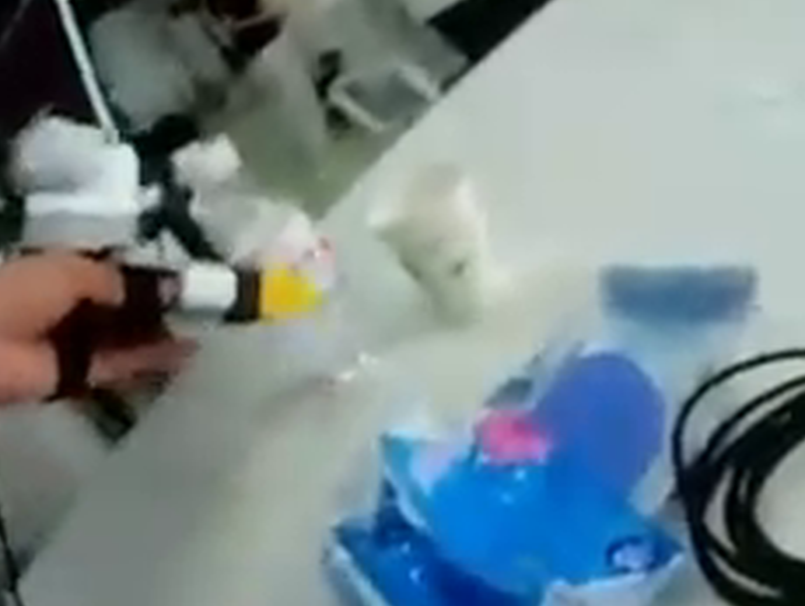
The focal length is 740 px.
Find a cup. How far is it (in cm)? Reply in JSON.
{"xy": [432, 229], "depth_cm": 43.4}
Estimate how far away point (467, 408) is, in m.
0.401
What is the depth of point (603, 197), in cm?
50.9
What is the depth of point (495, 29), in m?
2.169
